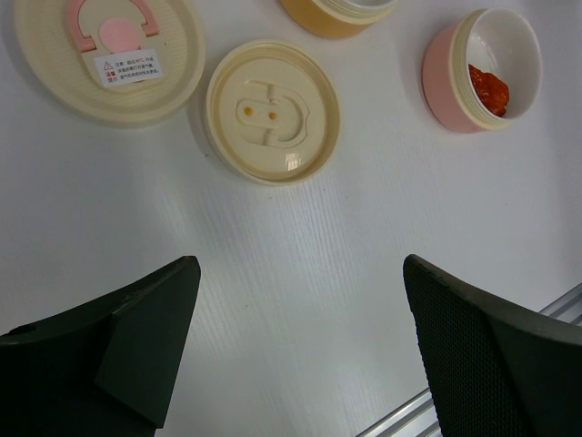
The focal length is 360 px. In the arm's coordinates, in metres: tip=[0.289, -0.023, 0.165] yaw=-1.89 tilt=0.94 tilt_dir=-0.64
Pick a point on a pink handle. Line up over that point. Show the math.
Pink handle: at (85, 45)
Where the gripper would land: (226, 244)
Offset right in the picture ≈ -0.095 m
Offset up in the picture ≈ 0.133 m
Picture right, in the arm's axes = (cos(yaw), sin(yaw)) = (cos(-1.89), sin(-1.89)) = (-0.314, -0.949)
Picture up, in the arm's axes = (-sin(yaw), cos(yaw)) = (0.949, -0.314)
Move = offset right * picture right + offset up * picture up = -0.095 * (-0.314, -0.949) + 0.133 * (0.949, -0.314) = (0.156, 0.048) m
New position = tip + move = (0.289, -0.023) + (0.156, 0.048) = (0.445, 0.025) m
Distance to move = sqrt(0.156^2 + 0.048^2) = 0.163 m
Already lined up (within 0.02 m)? 0.163 >= 0.02, so no
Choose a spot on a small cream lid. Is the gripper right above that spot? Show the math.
Small cream lid: at (274, 122)
Where the gripper would land: (226, 244)
Offset right in the picture ≈ 0.039 m
Offset up in the picture ≈ 0.099 m
Picture right, in the arm's axes = (cos(yaw), sin(yaw)) = (cos(-1.89), sin(-1.89)) = (-0.314, -0.949)
Picture up, in the arm's axes = (-sin(yaw), cos(yaw)) = (0.949, -0.314)
Move = offset right * picture right + offset up * picture up = 0.039 * (-0.314, -0.949) + 0.099 * (0.949, -0.314) = (0.082, -0.068) m
New position = tip + move = (0.289, -0.023) + (0.082, -0.068) = (0.371, -0.091) m
Distance to move = sqrt(0.082^2 + (-0.068)^2) = 0.107 m
Lined up (within 0.02 m)? 0.107 >= 0.02, so no
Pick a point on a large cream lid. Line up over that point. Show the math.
Large cream lid: at (64, 34)
Where the gripper would land: (226, 244)
Offset right in the picture ≈ -0.108 m
Offset up in the picture ≈ 0.139 m
Picture right, in the arm's axes = (cos(yaw), sin(yaw)) = (cos(-1.89), sin(-1.89)) = (-0.314, -0.949)
Picture up, in the arm's axes = (-sin(yaw), cos(yaw)) = (0.949, -0.314)
Move = offset right * picture right + offset up * picture up = -0.108 * (-0.314, -0.949) + 0.139 * (0.949, -0.314) = (0.166, 0.059) m
New position = tip + move = (0.289, -0.023) + (0.166, 0.059) = (0.455, 0.036) m
Distance to move = sqrt(0.166^2 + 0.059^2) = 0.176 m
Already lined up (within 0.02 m)? 0.176 >= 0.02, so no
